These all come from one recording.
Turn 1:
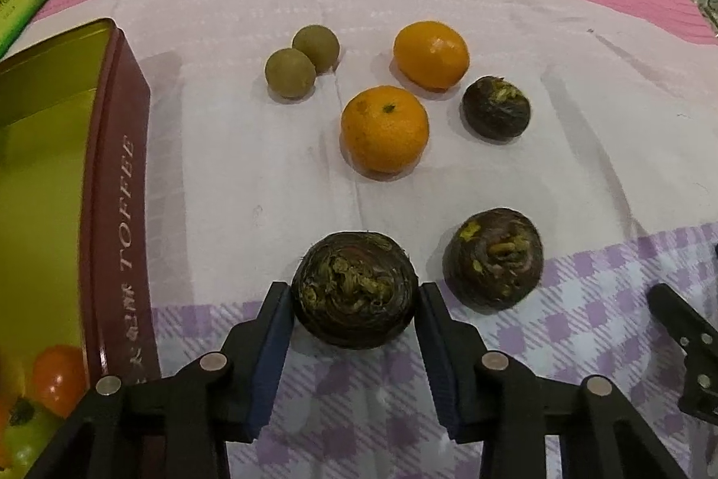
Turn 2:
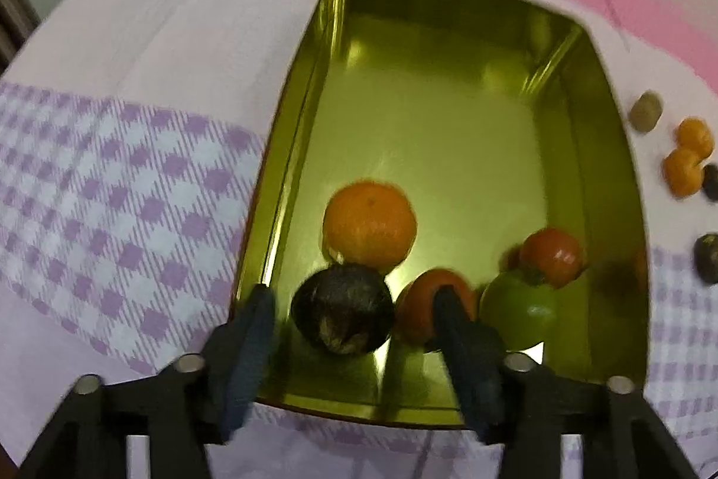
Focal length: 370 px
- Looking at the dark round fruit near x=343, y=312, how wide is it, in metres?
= 0.040
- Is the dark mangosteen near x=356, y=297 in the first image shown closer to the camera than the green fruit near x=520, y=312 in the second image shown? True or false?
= True.
